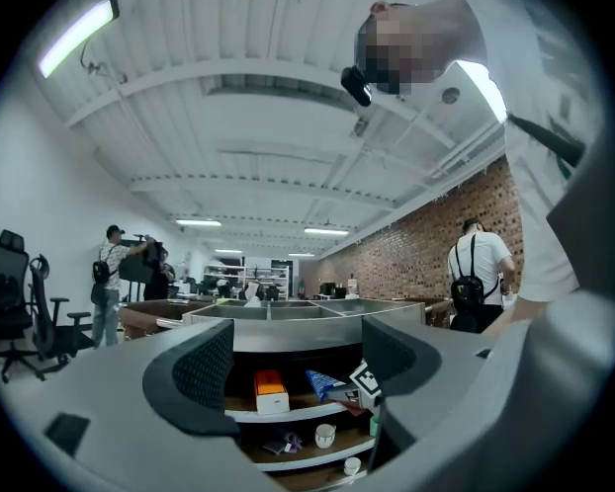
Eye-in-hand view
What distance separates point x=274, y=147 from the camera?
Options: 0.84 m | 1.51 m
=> 1.51 m
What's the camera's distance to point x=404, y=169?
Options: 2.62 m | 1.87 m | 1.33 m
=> 1.87 m
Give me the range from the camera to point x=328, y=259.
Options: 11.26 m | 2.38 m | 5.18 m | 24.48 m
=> 5.18 m
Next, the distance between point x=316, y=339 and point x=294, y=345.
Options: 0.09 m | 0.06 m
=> 0.06 m
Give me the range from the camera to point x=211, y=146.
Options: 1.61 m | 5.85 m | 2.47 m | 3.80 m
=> 1.61 m
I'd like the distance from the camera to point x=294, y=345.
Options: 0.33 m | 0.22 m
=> 0.33 m
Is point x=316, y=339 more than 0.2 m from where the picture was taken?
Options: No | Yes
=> Yes
